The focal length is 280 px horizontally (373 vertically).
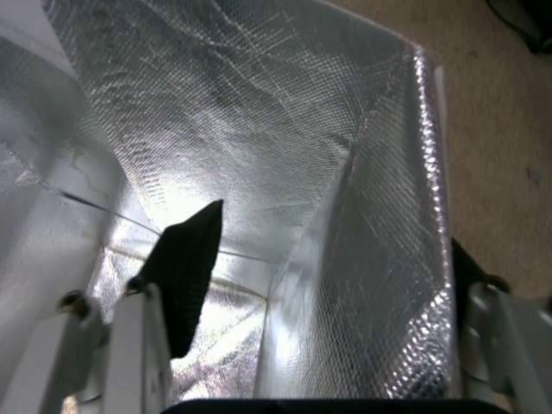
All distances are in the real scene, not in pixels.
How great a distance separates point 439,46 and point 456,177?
21.8cm

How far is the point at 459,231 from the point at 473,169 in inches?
3.77

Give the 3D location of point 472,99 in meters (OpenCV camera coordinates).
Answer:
(0.347, -0.147, 0.484)

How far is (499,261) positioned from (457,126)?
17.5 cm

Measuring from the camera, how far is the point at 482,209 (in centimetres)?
41.0

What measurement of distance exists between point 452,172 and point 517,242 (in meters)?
0.12

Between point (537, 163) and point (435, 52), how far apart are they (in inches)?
8.65

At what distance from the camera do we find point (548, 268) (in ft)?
1.29

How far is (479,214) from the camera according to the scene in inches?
15.97

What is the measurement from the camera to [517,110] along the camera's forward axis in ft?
1.62

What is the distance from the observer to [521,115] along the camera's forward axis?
490 mm

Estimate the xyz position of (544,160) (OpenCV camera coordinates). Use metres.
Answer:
(0.452, -0.062, 0.462)

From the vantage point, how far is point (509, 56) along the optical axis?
0.54 m

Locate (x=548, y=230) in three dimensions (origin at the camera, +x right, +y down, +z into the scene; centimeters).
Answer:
(41.3, 2.3, 41.6)

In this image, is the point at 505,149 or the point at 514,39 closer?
the point at 505,149

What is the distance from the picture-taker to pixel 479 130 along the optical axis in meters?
0.46

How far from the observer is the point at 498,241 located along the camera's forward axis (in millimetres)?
395

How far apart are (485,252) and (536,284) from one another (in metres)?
0.07

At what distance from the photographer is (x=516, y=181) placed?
1.437ft
